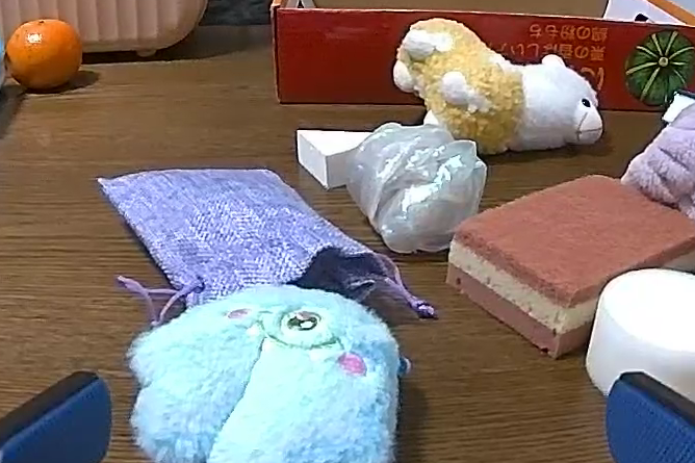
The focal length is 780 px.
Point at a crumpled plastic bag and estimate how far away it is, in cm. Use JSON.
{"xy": [418, 185], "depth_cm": 35.2}
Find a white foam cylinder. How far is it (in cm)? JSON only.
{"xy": [668, 336], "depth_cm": 25.3}
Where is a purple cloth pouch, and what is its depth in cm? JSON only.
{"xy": [231, 227], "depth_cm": 31.0}
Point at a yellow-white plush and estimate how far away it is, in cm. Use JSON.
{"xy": [496, 97], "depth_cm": 44.6}
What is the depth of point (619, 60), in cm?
54.5
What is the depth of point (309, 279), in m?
0.302
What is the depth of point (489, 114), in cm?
44.6
